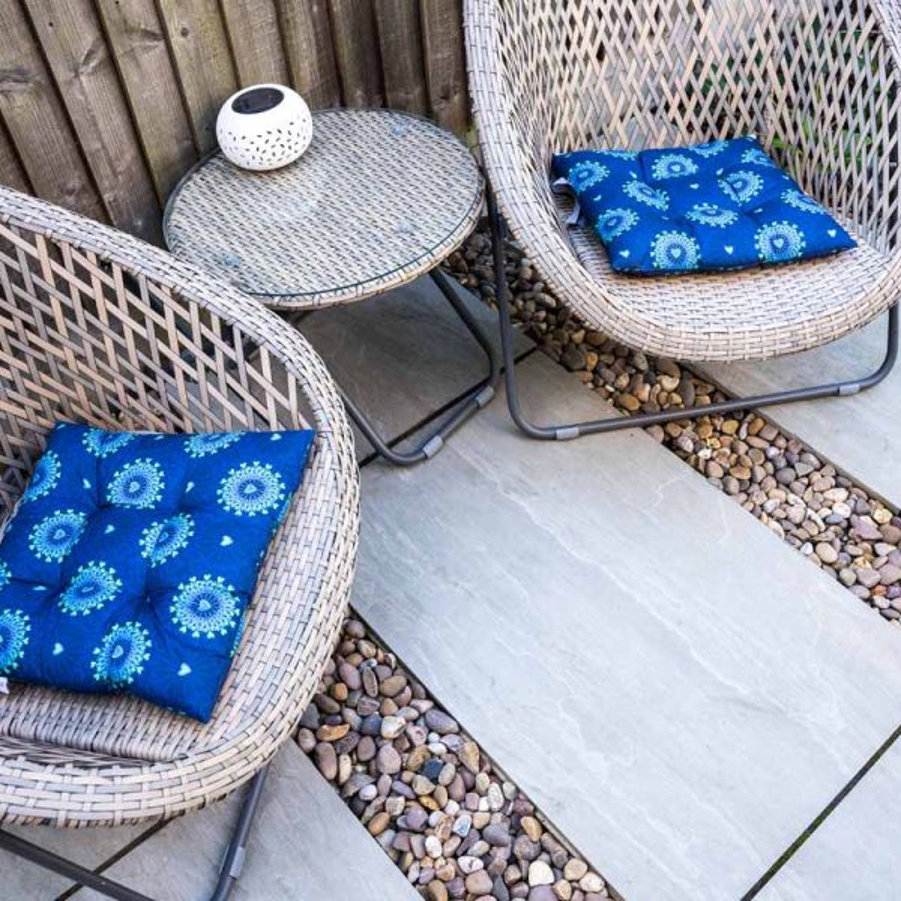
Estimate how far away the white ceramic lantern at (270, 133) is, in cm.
187.4
